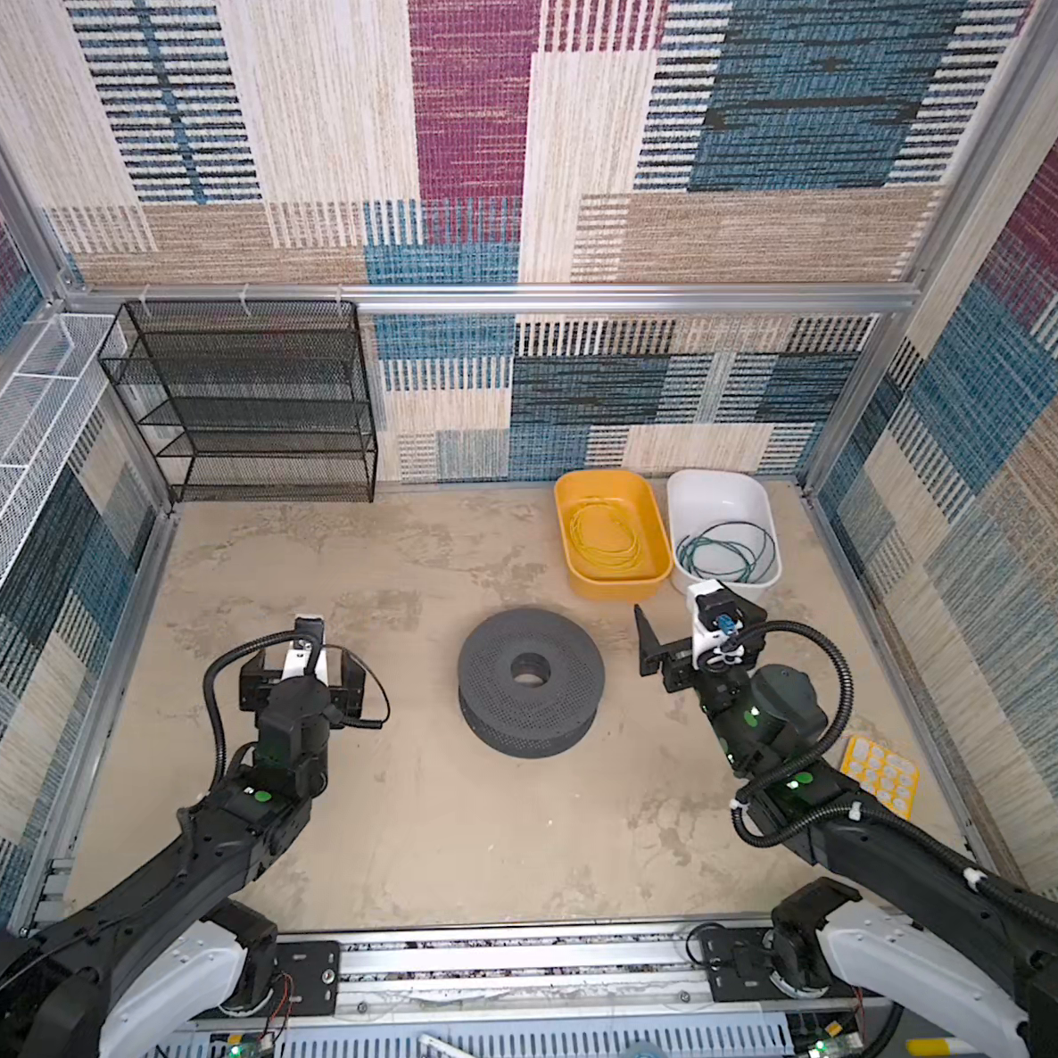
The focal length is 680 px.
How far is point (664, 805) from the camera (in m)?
0.87
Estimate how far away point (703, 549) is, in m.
1.14
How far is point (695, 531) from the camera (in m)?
1.15
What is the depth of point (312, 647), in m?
0.68
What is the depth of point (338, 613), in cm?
105.8
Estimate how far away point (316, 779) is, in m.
0.67
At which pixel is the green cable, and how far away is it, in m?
(727, 551), 1.136 m
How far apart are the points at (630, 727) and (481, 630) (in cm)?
24.5
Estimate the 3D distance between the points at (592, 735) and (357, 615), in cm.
39.8
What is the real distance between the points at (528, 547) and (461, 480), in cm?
20.7
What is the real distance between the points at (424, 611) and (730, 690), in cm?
51.5
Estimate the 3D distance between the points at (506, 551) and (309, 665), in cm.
50.4
